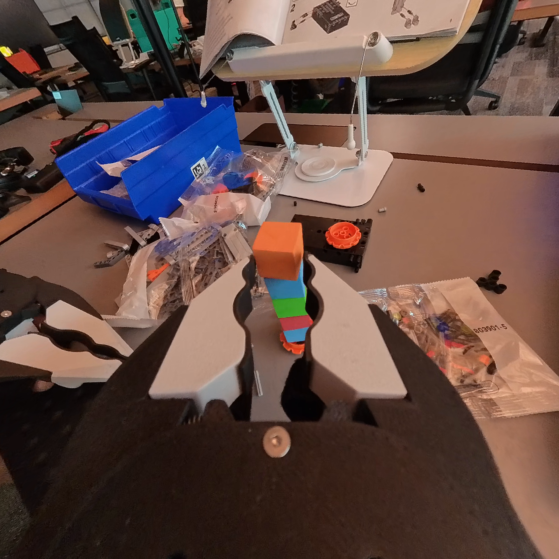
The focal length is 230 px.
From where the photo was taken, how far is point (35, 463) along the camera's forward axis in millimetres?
200

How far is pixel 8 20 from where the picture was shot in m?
3.779

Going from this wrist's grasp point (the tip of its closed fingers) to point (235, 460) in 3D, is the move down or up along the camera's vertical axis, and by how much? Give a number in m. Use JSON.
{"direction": "down", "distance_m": 0.051}

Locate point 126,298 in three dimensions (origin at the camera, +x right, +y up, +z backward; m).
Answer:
(-0.189, -0.024, -0.289)

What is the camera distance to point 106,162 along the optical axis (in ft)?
1.584

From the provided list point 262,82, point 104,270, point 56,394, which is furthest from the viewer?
point 104,270

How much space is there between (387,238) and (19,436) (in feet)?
1.443

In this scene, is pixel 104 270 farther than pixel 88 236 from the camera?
No

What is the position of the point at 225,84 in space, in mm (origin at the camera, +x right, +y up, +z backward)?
(-533, 1924, -2315)

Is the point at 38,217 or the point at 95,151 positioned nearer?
the point at 95,151

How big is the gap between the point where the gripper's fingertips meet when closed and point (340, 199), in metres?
0.260

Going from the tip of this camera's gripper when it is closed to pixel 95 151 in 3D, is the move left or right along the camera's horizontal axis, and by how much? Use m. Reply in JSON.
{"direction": "left", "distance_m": 0.366}

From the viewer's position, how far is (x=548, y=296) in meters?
0.225

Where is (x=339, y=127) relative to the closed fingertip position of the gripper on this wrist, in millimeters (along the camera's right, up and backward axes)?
(133, 328, -375)

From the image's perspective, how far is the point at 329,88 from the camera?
2.005 metres

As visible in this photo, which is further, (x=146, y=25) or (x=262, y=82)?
(x=146, y=25)

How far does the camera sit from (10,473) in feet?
0.659

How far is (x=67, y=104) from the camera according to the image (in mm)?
1059

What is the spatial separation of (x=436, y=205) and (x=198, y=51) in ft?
7.855

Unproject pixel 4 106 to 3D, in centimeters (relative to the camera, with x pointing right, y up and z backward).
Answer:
(-136.6, 85.8, -116.7)

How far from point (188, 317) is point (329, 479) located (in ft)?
0.214

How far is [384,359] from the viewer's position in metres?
0.072

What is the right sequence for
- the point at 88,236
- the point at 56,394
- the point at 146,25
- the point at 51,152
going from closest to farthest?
the point at 56,394, the point at 88,236, the point at 51,152, the point at 146,25

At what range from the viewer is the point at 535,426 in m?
0.172

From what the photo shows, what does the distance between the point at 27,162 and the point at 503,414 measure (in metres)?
0.990

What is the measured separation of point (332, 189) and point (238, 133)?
383 mm

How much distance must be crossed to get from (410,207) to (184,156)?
380mm
